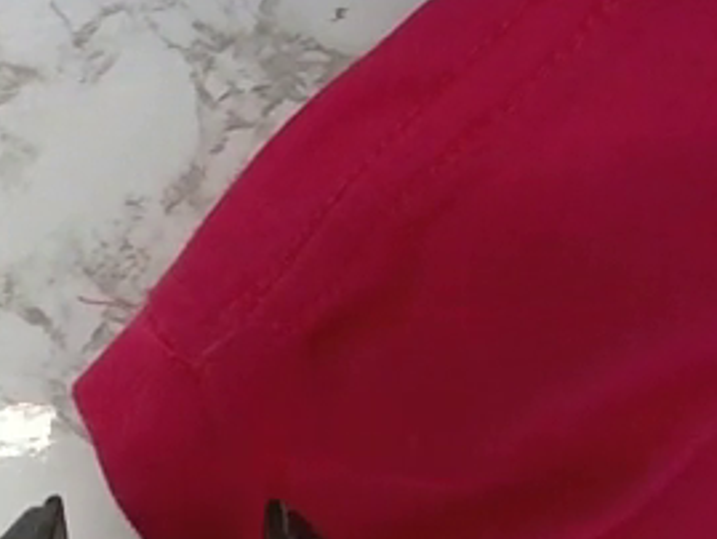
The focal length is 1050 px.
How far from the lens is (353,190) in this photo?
15.2 centimetres

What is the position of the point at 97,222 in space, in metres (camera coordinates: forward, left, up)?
(0.161, 0.041, 0.007)

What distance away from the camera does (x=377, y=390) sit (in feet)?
0.513

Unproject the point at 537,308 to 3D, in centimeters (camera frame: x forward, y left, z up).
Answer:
(15.4, -2.5, -0.6)

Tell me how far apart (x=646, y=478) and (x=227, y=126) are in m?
0.081

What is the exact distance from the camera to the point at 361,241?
0.501 ft

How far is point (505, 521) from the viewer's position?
15.9 cm

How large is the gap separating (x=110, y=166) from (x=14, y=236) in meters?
0.019

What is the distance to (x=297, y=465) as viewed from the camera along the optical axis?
0.156 meters

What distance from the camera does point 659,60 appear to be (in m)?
0.151

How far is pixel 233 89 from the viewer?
6.34 inches

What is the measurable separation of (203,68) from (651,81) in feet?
0.205

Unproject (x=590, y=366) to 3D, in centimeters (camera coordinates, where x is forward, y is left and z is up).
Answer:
(15.4, -3.2, -1.4)

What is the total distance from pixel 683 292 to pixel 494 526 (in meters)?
0.043

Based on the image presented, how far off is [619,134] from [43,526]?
0.308 ft

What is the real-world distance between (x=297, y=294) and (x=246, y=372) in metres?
0.013

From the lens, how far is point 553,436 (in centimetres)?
15.7

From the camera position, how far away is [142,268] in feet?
0.534
